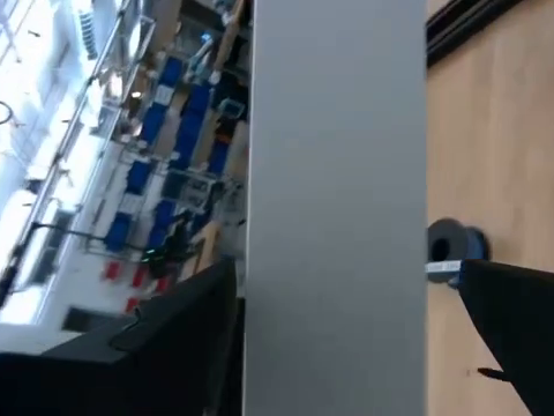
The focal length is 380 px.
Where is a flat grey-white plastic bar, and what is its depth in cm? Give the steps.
Location: (335, 208)
Opposite edges: (248, 208), (426, 208)
Size in the image = 426 - 248 = 178 px
Real size ≈ 5.2 cm
Distance = focal length * real size / size in the image = 380 * 5.2 / 178 = 11.1 cm
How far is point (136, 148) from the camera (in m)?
3.721
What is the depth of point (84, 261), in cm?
339.5
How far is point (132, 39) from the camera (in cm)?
377.7
